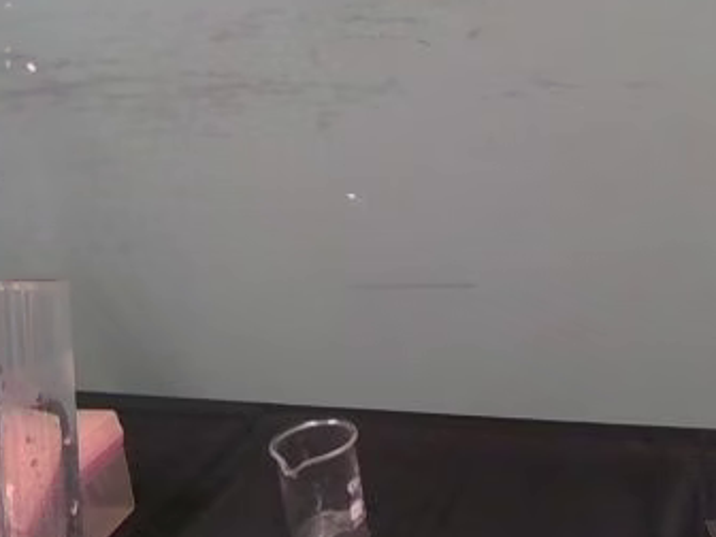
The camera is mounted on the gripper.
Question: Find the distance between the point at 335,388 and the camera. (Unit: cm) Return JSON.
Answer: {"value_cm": 86.8}

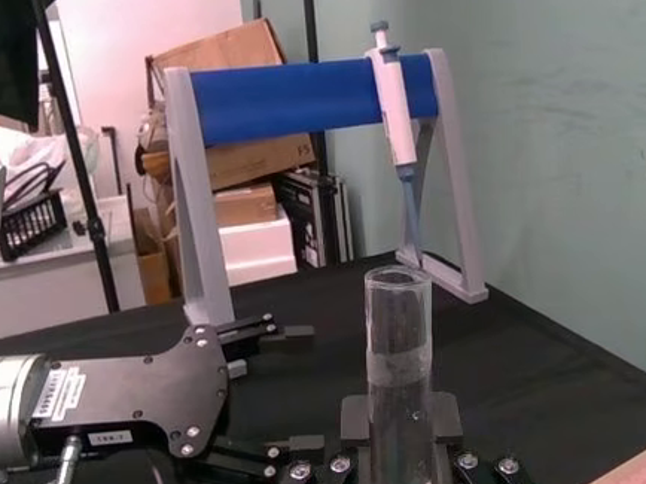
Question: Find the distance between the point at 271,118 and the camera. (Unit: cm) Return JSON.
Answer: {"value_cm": 55.9}

